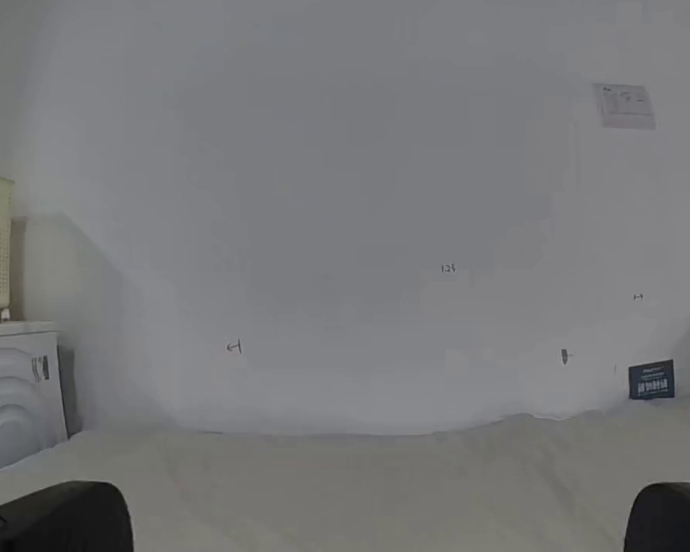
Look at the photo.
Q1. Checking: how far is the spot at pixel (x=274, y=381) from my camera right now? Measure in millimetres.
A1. 1263 mm

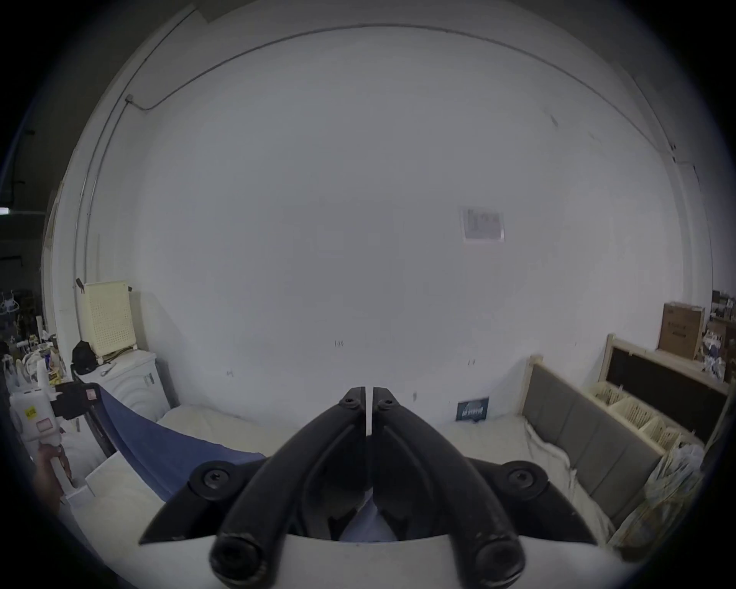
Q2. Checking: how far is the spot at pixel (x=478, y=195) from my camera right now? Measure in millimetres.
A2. 824 mm

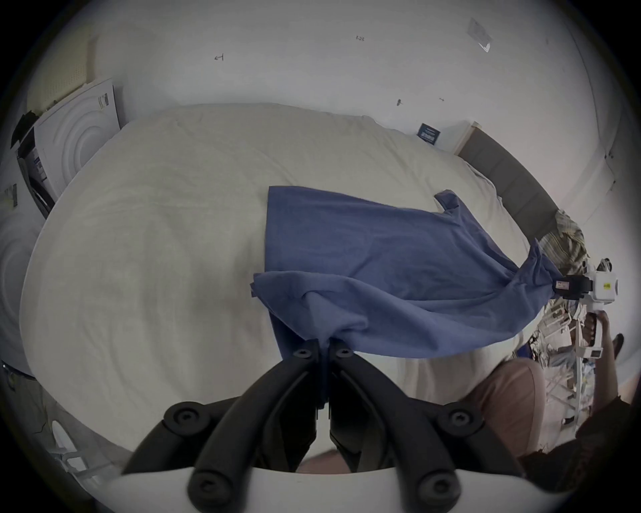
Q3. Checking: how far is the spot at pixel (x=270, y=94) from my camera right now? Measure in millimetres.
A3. 705 mm

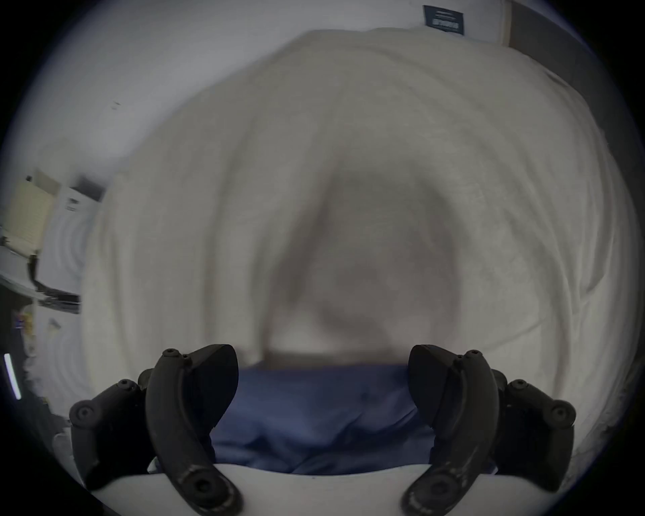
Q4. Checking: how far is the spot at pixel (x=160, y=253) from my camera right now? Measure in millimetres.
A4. 164 mm

